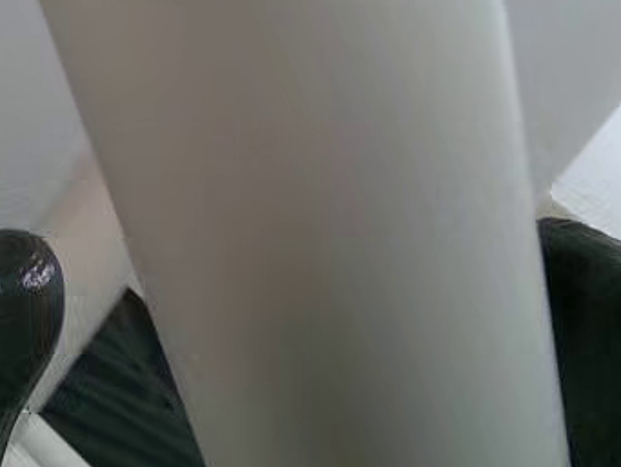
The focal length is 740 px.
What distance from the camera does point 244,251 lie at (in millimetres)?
62

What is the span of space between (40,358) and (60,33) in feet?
0.139

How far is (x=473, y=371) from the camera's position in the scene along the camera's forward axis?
2.65 inches

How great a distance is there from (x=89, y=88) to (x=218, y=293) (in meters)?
0.022

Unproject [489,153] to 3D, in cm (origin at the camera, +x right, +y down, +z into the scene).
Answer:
(1.5, -0.7, 6.5)

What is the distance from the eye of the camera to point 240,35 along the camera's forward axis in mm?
57

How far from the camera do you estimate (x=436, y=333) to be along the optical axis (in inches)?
2.55

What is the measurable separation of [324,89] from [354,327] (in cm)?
2.0

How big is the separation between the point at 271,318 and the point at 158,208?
0.044ft

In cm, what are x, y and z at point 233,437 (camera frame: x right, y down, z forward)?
(-0.7, 1.9, 6.9)

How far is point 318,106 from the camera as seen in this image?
0.058 metres

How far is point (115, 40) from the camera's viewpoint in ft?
0.195

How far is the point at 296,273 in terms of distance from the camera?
0.202 ft

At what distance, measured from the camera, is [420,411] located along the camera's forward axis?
66mm

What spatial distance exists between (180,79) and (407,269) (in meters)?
0.024

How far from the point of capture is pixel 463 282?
6.5 cm

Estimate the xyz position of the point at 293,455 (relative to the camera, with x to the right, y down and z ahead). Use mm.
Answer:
(-2, 20, 67)
